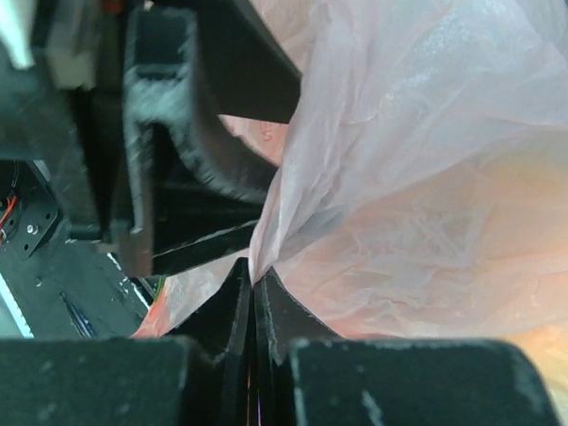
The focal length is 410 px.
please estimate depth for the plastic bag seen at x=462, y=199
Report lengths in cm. The camera is separated from the plastic bag seen at x=462, y=199 by 21.0 centimeters.
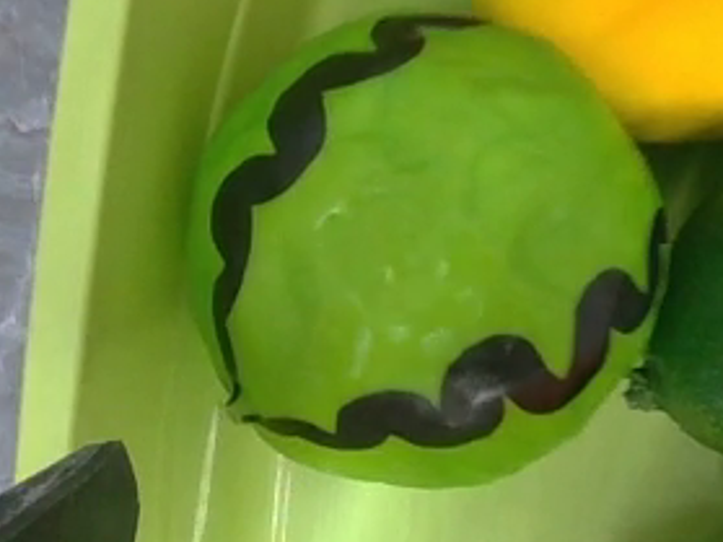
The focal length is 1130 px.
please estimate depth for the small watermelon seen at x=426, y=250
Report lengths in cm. The camera is separated from the small watermelon seen at x=426, y=250 by 16.1 centimeters.
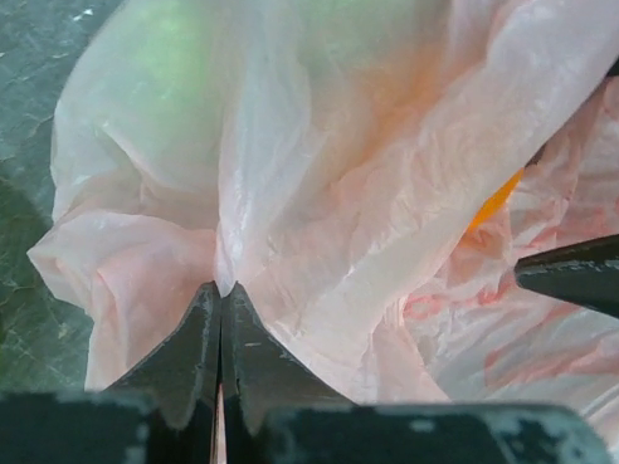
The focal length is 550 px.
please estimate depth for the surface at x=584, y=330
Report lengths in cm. The camera is separated from the surface at x=584, y=330 by 23.7 centimeters.
